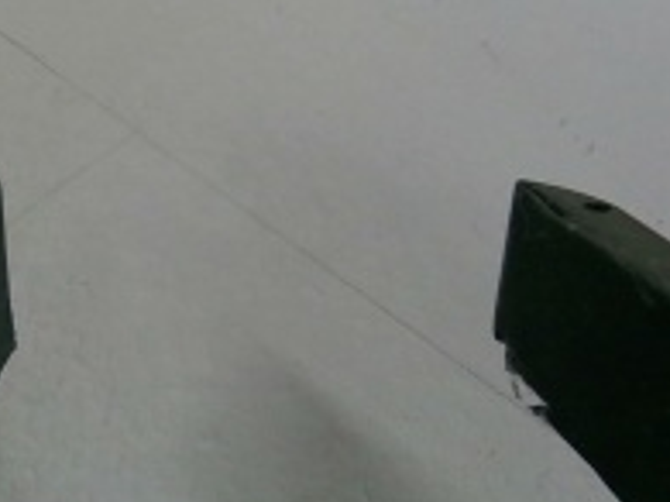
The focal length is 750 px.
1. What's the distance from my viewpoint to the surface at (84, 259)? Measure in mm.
149 mm
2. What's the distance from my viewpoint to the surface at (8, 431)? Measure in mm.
126 mm
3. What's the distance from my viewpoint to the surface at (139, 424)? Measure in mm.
131 mm
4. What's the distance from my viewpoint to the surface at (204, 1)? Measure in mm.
203 mm
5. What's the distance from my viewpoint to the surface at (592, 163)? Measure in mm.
187 mm
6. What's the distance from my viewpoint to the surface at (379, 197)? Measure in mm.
171 mm
